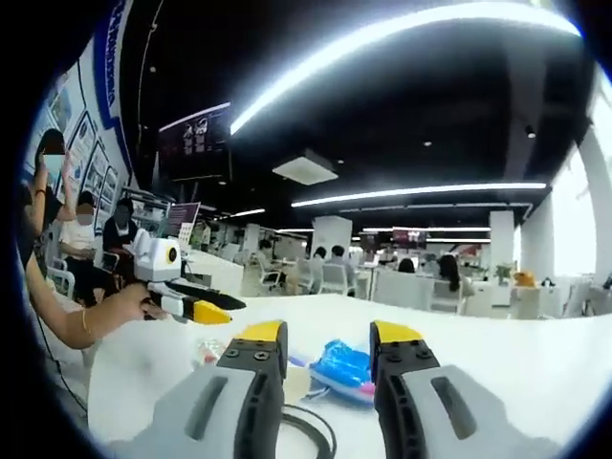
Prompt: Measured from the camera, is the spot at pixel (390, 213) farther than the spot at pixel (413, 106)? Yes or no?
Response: yes

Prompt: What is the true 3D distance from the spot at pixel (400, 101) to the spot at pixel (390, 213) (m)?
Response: about 3.44 meters

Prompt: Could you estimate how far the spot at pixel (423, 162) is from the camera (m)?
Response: about 3.33 meters

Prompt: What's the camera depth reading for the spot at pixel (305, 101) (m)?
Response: about 2.36 meters

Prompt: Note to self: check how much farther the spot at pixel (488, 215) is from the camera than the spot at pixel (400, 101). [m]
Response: about 2.10 meters

